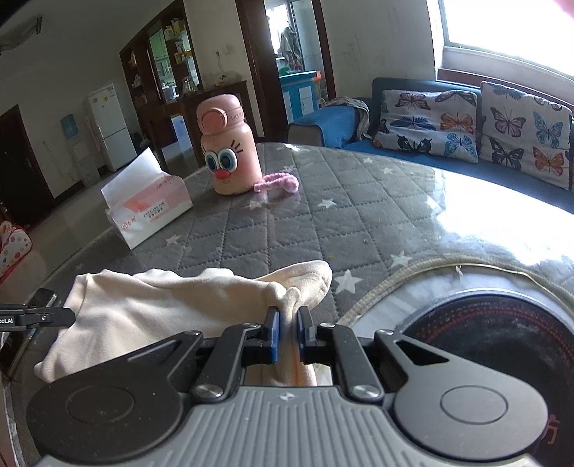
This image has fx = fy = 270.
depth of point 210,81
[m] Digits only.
2.431
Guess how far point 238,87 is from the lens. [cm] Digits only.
222.4
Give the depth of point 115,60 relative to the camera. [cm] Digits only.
299.2
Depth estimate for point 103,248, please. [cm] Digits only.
36.5
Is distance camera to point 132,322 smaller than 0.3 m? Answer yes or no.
Yes.
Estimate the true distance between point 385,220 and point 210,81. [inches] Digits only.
116.7
